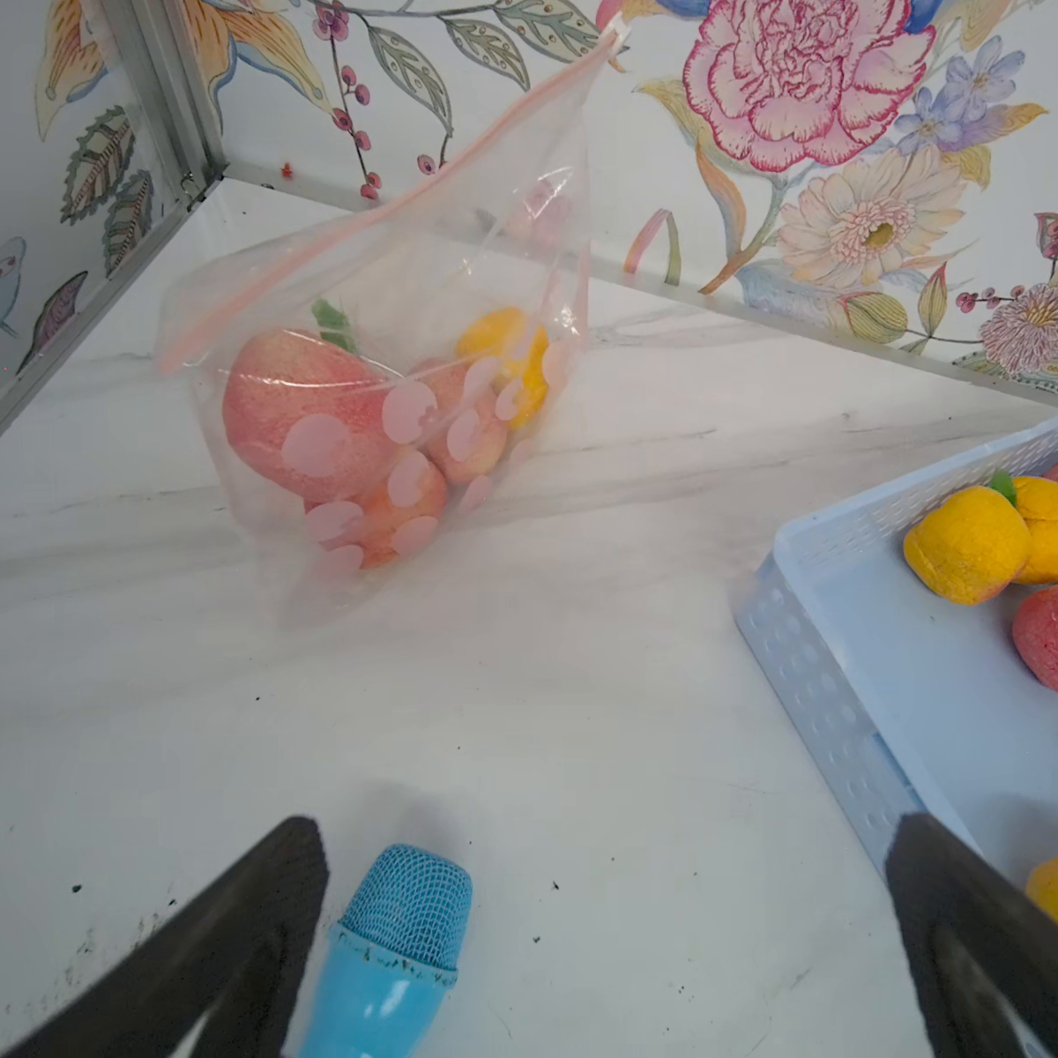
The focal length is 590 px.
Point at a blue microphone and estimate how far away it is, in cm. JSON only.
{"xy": [403, 915], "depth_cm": 20.8}
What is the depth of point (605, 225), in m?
0.484
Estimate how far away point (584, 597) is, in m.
0.333
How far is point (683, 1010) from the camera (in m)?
0.248
